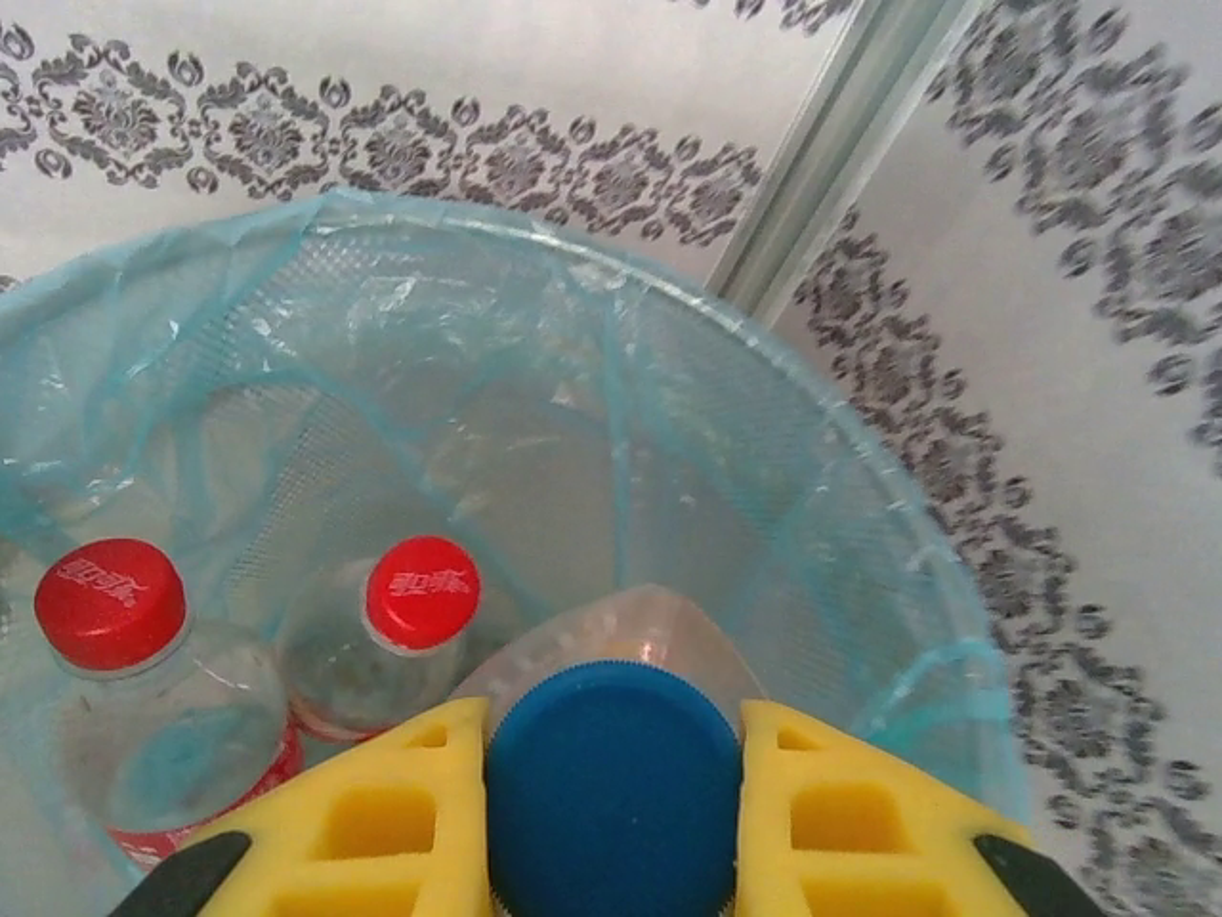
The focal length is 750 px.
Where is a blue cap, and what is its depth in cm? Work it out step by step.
Pixel: (613, 772)
Edges: (487, 789), (739, 789)
Size in pixels = 739 − 487 = 252 px
Physical size ≈ 2.4 cm
Depth = focal length × physical size / size in pixels = 750 × 2.4 / 252 = 7.1 cm
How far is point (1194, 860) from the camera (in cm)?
25.8
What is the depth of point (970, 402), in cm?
34.2
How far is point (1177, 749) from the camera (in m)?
0.262
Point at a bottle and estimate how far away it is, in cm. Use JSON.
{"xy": [176, 734], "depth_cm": 20.9}
